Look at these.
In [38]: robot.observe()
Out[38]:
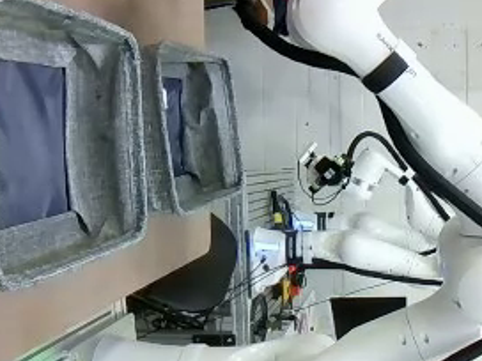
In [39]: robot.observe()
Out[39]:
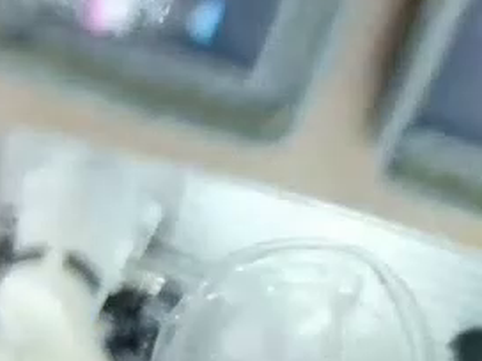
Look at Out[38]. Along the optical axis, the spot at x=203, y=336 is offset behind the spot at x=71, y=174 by 1.35 m.
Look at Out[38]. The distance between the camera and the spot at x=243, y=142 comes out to 3.67 m.
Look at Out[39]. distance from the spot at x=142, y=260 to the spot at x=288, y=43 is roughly 0.43 m
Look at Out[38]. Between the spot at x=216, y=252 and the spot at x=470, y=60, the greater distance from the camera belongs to the spot at x=470, y=60.
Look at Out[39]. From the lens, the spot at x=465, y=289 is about 0.88 m away.
